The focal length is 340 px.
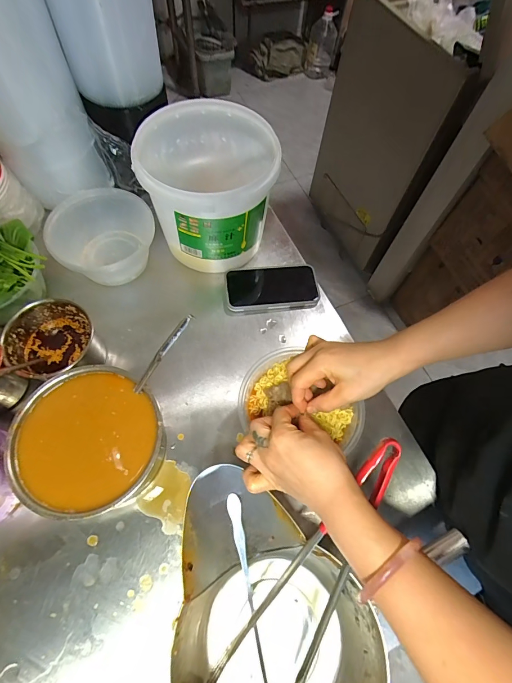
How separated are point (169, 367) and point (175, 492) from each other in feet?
0.624

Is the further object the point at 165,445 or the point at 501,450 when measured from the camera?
the point at 165,445

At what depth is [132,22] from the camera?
531 millimetres

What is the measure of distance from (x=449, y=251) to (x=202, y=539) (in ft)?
3.650

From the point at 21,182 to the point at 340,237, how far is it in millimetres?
1351

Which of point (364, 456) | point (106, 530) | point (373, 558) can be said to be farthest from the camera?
point (364, 456)

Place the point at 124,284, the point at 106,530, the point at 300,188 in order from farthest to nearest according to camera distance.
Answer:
1. the point at 300,188
2. the point at 124,284
3. the point at 106,530

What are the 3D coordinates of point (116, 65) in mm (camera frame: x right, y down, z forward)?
(-231, -458, 568)

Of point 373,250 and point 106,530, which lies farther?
point 373,250

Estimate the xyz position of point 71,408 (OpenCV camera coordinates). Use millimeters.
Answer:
(-231, 84, 429)

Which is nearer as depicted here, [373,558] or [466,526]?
[373,558]

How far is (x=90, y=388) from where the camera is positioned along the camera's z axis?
1.437 ft

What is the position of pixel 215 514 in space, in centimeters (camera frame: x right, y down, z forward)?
(-4.9, 20.7, 40.9)

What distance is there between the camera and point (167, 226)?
0.583 m

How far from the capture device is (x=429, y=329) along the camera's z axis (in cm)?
35.6

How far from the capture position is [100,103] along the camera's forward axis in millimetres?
611

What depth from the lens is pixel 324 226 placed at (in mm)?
1778

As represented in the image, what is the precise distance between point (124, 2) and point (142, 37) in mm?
46

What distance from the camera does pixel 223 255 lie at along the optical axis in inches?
23.17

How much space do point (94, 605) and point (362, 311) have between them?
1.414 meters

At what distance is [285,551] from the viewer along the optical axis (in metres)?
0.428

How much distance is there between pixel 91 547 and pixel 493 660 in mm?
436

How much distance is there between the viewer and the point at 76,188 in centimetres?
67.2
